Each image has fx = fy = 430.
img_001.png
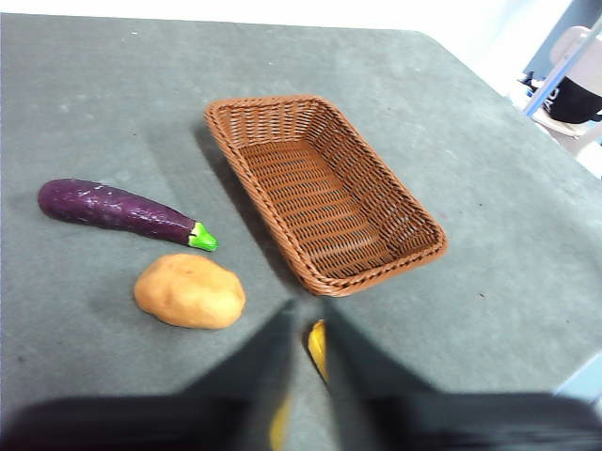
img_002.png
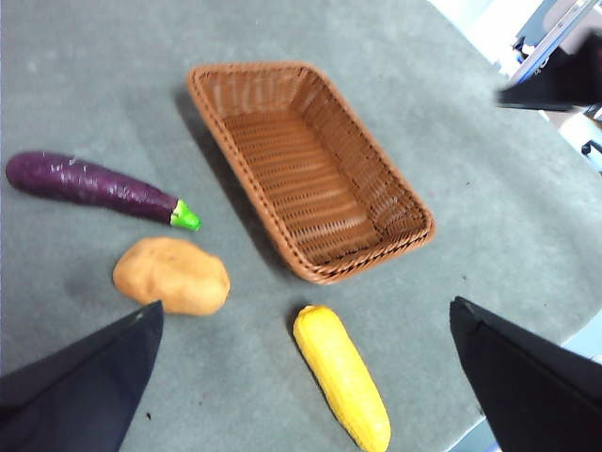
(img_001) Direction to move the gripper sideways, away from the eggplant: right.
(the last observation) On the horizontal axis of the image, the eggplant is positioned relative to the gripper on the left.
